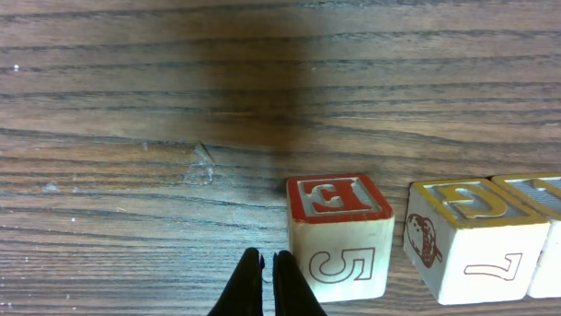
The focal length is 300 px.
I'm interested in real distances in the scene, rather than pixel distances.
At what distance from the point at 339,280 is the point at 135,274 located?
86 millimetres

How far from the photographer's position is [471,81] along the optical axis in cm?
10.1

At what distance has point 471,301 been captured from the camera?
0.098 metres

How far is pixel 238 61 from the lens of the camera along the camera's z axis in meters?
0.094

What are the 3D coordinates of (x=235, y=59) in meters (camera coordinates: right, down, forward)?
(-0.014, -0.031, 0.094)

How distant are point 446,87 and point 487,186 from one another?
0.040 metres

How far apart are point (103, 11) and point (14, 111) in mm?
46

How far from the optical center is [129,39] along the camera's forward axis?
9.0 cm

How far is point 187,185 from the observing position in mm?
110

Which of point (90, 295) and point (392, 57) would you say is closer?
point (392, 57)

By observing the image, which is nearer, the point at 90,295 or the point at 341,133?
the point at 341,133

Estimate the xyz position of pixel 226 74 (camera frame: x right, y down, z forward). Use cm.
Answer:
(-1.7, -2.7, 9.6)

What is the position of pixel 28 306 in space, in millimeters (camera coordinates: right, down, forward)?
(-110, 65, 128)

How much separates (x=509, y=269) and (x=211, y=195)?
10.1 centimetres

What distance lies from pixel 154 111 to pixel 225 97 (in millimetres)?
24

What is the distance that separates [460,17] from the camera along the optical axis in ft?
0.305

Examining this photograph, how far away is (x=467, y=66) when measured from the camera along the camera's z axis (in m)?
0.099

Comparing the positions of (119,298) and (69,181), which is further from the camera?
(119,298)

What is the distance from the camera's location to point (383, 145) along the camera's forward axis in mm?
108

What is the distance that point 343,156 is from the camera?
109mm
